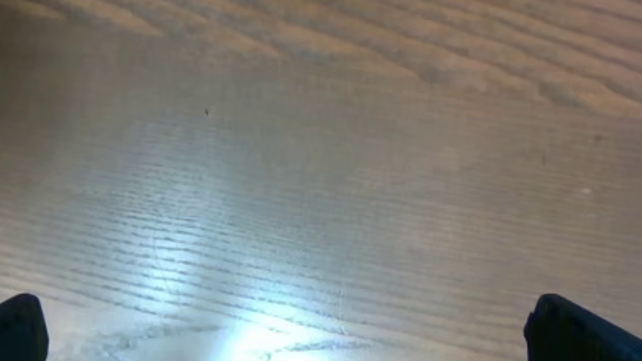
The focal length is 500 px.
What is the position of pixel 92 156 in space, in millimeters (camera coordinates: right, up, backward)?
(-144, 15, -302)

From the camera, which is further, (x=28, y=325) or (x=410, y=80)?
(x=410, y=80)

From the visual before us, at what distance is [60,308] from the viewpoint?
0.319 m

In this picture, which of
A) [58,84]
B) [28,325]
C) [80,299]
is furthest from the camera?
[80,299]

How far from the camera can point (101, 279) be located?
1.047ft

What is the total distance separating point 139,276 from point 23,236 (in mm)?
78

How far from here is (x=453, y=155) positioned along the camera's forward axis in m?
0.332

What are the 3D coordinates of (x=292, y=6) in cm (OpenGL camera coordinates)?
(-1.8, 10.7, -29.9)

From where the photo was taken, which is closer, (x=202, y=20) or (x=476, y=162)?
(x=202, y=20)

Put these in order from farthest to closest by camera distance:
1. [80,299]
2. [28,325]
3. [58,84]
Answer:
[80,299] > [58,84] > [28,325]

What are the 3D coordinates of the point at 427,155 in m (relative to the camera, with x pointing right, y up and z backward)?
(0.068, 0.017, -0.329)

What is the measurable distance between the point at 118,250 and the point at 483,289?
0.811ft

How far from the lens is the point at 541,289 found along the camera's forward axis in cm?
36.0

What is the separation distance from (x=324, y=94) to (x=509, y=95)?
0.396 ft

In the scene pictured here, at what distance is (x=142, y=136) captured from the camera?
303mm

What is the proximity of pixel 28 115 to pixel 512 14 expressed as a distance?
0.311 meters

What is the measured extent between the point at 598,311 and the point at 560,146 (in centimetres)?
12.4

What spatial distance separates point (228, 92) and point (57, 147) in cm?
11.3

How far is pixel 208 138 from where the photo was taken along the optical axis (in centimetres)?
30.9

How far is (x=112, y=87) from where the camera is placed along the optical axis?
0.967ft

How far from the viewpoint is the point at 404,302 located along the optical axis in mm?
349

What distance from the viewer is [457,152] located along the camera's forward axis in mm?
332
